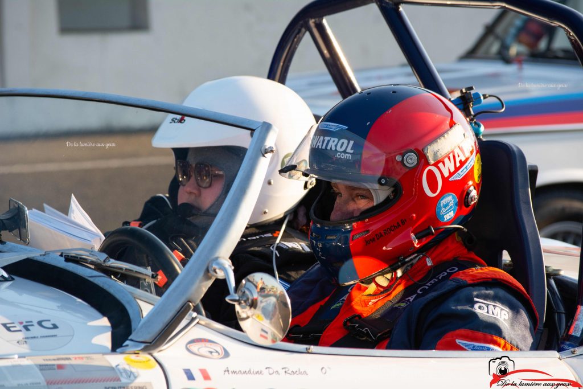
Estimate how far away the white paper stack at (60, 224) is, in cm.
414.5
